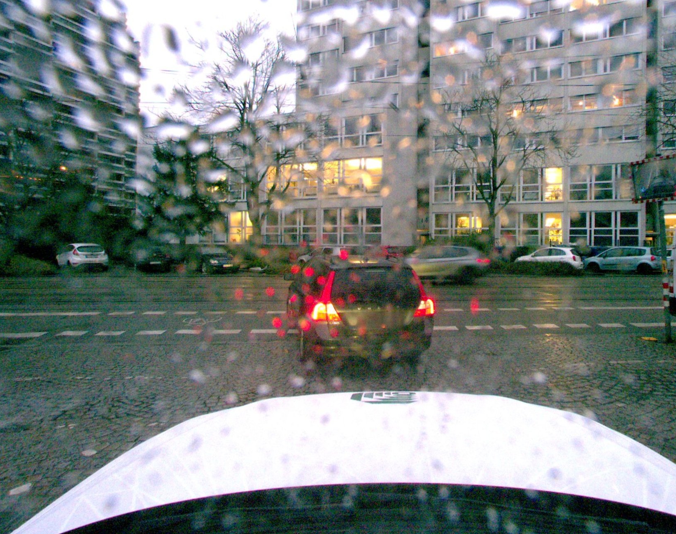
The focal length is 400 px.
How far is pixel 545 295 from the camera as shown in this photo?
11.6 m

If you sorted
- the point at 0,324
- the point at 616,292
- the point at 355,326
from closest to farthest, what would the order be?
the point at 355,326 → the point at 0,324 → the point at 616,292

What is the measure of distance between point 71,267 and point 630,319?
2350 centimetres

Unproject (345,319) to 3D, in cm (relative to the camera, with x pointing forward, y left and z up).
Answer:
(511, -13, -65)

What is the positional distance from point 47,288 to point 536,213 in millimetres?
31999

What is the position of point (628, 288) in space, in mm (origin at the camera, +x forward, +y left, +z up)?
(13146, -10245, -768)

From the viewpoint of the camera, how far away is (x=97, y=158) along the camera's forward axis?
68771mm

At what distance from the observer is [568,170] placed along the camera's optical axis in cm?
3045

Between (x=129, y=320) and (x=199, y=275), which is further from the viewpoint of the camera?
(x=199, y=275)

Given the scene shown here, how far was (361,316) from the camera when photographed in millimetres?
5135

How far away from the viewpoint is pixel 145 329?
27.3 ft

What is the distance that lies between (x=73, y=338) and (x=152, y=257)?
563 inches

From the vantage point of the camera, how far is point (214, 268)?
2056 centimetres

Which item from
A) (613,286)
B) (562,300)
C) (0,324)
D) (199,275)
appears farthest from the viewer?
(199,275)

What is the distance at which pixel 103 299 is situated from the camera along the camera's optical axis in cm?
1189

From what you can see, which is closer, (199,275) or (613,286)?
(613,286)

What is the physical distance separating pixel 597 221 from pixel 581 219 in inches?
50.8

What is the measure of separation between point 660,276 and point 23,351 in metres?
10.3

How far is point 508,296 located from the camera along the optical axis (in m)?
11.5

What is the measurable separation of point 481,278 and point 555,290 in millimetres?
2867

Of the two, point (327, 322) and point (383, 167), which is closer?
point (327, 322)

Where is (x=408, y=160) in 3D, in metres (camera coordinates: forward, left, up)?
(33.12, -6.12, 8.98)

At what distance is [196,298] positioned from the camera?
11721 mm
